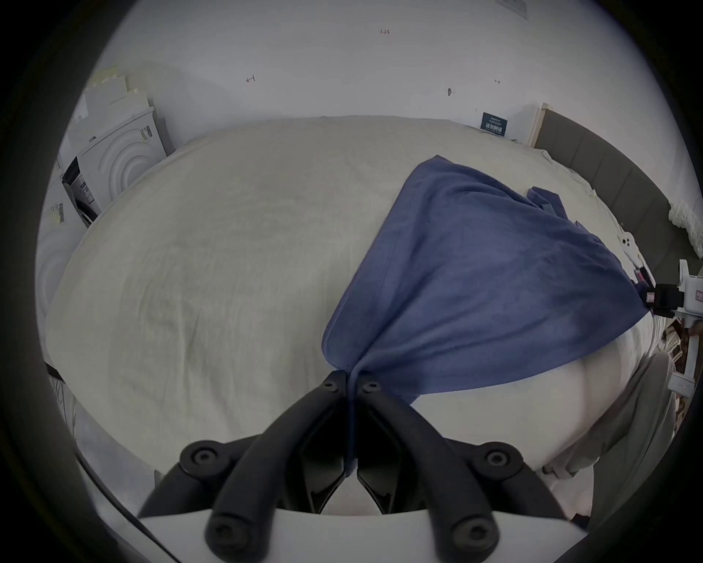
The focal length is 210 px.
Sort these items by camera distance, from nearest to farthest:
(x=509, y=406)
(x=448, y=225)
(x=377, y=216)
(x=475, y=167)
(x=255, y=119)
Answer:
(x=509, y=406)
(x=448, y=225)
(x=377, y=216)
(x=475, y=167)
(x=255, y=119)

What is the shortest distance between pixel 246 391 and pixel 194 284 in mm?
138

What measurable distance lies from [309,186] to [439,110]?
102.1cm

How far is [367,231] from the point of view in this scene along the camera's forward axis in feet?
0.763

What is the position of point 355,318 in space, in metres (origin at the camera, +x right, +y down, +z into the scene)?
(0.003, 0.026, 0.149)

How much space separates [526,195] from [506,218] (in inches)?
8.26

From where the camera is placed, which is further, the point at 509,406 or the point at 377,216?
the point at 377,216

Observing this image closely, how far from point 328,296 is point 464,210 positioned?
0.210 meters

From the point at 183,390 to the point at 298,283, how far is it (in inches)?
5.88

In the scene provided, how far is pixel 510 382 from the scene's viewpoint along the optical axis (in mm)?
131

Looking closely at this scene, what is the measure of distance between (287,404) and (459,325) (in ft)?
0.472

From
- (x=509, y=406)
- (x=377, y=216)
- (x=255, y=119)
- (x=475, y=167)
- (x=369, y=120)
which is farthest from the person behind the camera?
(x=255, y=119)

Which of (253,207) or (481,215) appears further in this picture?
(253,207)

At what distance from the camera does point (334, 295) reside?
0.184 meters

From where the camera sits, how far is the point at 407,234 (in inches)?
7.98

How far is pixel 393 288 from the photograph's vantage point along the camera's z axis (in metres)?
0.168

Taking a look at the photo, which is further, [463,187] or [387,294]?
[463,187]

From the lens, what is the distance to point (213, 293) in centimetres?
18.3

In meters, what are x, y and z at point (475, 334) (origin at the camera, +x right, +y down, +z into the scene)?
(0.099, 0.042, 0.144)

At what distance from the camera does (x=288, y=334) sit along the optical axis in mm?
162

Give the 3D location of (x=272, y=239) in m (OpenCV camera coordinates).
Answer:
(-0.093, -0.050, 0.227)

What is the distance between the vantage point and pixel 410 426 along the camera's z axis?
0.195ft

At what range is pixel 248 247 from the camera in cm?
22.1
